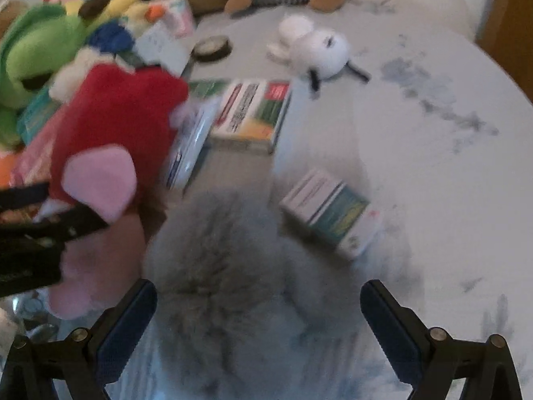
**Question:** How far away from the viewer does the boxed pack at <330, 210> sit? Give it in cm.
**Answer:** Estimated at 14.7cm.

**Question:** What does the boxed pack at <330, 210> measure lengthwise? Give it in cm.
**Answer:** I'd say 5.9cm.

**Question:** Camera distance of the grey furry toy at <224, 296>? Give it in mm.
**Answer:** The depth is 107mm.

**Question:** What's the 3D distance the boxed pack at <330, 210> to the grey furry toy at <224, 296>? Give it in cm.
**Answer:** 8.2cm

